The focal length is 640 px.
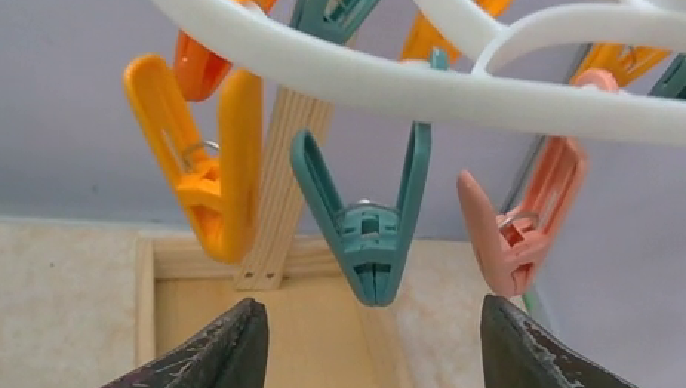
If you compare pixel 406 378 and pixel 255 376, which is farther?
pixel 406 378

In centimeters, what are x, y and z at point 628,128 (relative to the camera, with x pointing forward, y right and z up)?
(14.0, 6.4, 1.5)

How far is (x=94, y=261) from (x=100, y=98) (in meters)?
0.165

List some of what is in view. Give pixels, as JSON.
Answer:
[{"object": "hanger", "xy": [356, 85]}]

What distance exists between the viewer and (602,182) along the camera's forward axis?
26.72 inches

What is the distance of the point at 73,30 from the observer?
2.028 feet

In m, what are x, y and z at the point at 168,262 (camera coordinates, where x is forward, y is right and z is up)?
(0.654, -0.173, -0.070)

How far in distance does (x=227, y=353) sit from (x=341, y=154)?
65.9cm

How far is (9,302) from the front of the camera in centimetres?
61.4

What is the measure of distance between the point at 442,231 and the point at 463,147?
0.134 m

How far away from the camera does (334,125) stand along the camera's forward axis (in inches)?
28.97

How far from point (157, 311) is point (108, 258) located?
8.8 cm

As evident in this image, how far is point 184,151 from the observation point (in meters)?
0.162

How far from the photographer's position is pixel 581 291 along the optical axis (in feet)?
2.264

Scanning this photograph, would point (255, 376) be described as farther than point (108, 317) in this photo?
No

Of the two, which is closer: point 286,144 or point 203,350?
point 203,350

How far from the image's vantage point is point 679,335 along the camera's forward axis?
0.537m

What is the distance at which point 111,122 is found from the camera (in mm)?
690
